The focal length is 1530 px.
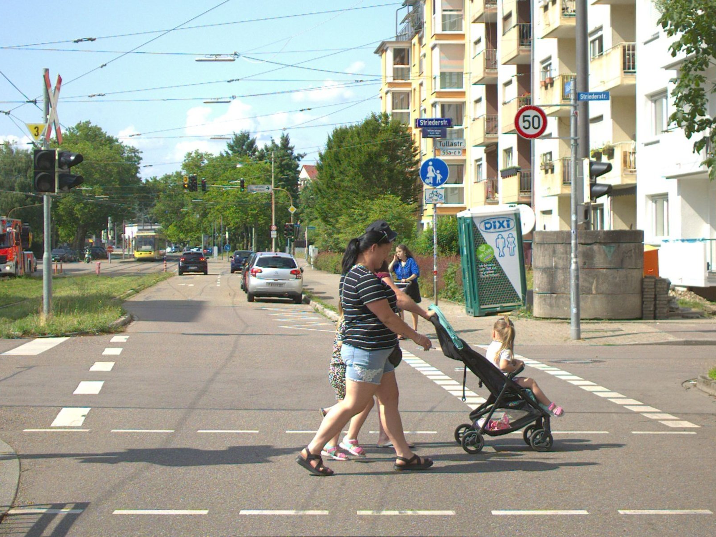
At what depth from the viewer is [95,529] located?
26.5 feet

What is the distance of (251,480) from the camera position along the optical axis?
9.92 metres

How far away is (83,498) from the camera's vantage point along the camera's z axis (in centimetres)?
900

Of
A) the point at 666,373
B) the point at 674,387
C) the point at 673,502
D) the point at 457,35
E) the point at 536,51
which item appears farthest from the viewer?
the point at 457,35

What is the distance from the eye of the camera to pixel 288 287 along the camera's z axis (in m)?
46.6

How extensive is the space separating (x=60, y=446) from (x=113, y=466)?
1069 mm

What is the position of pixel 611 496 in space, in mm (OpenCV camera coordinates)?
(1507, 1347, 9156)

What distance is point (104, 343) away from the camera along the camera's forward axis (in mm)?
23877

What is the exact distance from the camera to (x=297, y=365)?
789 inches

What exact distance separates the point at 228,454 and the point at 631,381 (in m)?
7.73

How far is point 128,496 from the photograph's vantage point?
9.17 meters

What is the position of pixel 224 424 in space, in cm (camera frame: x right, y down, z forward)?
(-113, 131, 1303)

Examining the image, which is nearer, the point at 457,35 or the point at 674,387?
the point at 674,387

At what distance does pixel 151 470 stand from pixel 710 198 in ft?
101

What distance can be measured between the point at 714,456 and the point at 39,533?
5258 mm

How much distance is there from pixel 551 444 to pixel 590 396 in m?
5.05

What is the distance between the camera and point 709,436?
12.3 metres

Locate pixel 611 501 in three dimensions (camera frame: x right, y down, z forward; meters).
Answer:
(1.49, 1.36, 9.05)

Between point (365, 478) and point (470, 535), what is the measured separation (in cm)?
218

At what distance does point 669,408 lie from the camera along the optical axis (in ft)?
48.0

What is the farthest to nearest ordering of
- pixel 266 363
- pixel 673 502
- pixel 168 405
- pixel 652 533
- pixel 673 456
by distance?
pixel 266 363, pixel 168 405, pixel 673 456, pixel 673 502, pixel 652 533

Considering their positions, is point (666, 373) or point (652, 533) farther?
point (666, 373)

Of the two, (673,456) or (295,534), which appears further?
(673,456)
